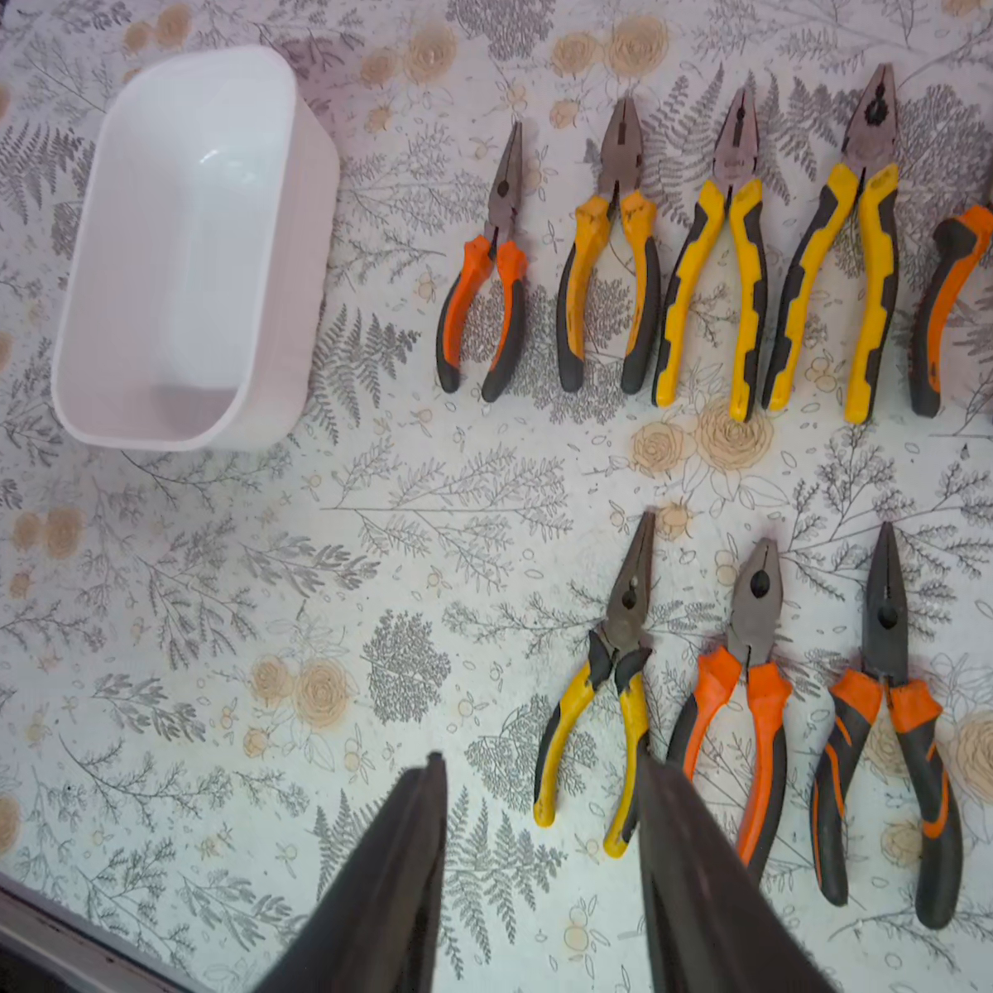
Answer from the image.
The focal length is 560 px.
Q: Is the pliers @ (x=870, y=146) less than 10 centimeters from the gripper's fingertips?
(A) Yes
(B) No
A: B
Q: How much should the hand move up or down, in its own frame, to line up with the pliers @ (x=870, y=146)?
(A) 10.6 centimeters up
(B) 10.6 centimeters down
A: A
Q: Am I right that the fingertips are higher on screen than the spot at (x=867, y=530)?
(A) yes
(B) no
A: B
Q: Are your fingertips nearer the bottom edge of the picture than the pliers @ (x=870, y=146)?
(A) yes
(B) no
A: A
